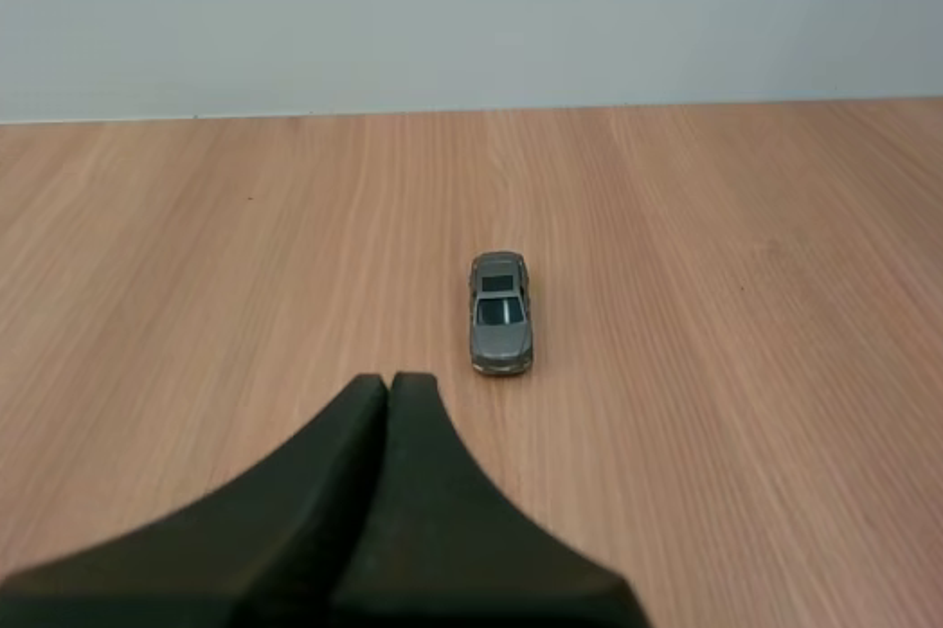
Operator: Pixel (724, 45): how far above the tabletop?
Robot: 1.6 inches.
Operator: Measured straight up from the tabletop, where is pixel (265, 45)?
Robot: 2.0 inches.
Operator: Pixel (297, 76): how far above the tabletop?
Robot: 1.1 inches.
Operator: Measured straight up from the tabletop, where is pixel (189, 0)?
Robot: 3.2 inches.
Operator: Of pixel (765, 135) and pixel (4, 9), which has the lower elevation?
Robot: Pixel (765, 135).
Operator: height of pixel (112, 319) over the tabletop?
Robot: 0.0 inches.
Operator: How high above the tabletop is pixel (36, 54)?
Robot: 2.0 inches.
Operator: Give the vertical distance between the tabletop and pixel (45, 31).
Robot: 2.6 inches.
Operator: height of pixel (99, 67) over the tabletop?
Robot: 1.5 inches.
